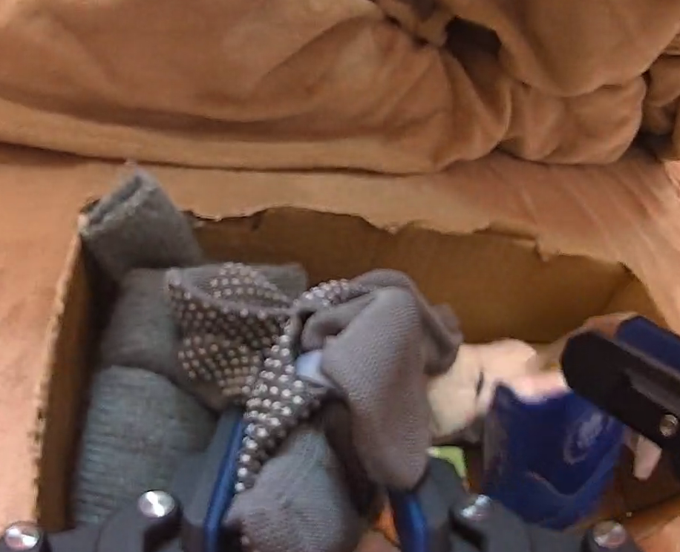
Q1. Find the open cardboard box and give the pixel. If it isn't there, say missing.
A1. column 373, row 255

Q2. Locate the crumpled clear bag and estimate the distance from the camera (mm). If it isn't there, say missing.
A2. missing

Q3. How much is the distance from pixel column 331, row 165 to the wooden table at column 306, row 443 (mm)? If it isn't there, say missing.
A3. missing

